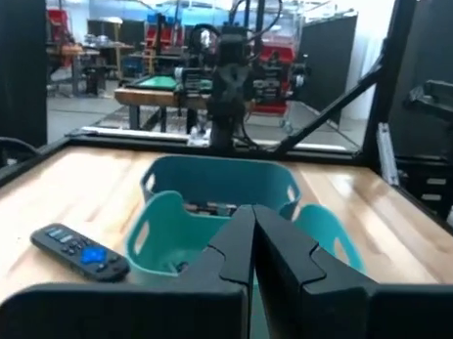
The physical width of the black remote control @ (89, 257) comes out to 3.9 cm.
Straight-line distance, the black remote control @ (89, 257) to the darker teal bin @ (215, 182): 22.4 cm.
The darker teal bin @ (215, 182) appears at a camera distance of 51.0 cm.
